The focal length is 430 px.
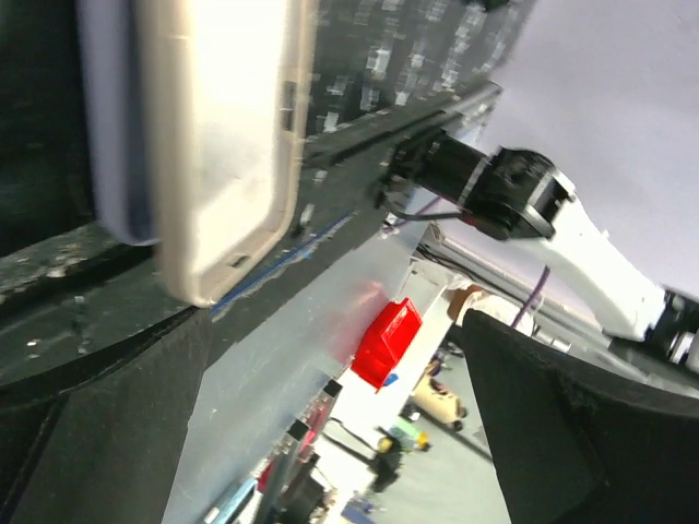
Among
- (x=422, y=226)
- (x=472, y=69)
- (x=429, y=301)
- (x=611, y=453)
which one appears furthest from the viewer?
(x=429, y=301)

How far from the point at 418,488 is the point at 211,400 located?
2.606 metres

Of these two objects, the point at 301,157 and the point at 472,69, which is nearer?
the point at 301,157

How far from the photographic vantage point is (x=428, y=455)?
2.681 metres

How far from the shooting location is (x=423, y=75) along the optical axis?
1.147ft

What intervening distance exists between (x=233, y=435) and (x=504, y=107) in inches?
24.25

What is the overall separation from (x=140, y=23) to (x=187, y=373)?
0.319ft

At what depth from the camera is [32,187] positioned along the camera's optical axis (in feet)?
0.397

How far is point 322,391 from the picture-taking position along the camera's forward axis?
2.489 feet

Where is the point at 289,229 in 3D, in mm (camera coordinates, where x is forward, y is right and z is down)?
(293, -35, -24)

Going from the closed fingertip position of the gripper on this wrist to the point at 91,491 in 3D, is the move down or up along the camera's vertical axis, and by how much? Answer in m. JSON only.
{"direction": "down", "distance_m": 0.024}

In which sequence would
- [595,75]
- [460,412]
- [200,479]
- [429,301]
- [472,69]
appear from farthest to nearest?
[460,412]
[429,301]
[595,75]
[472,69]
[200,479]

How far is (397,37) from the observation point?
0.891ft

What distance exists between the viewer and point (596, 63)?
584 mm

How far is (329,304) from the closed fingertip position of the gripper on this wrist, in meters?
0.332

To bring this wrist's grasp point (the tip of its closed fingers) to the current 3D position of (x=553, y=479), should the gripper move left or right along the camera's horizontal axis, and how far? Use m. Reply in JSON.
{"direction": "right", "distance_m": 0.046}

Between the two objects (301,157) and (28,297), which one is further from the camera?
(301,157)

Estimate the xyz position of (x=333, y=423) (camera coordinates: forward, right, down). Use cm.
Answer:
(236.8, -4.3, 87.3)

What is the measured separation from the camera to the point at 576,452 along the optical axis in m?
0.080

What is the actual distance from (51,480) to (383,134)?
32.4 centimetres

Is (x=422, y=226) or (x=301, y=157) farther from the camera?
(x=422, y=226)

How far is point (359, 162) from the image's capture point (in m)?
0.339

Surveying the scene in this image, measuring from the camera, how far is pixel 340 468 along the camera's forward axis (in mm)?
2230

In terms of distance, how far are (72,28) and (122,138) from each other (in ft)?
0.095

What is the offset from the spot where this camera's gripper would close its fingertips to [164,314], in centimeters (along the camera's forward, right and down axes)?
(7.0, -8.9, 0.7)

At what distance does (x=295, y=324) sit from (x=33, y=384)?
33.5cm

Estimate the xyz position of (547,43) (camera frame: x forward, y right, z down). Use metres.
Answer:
(0.604, 0.295, -0.318)
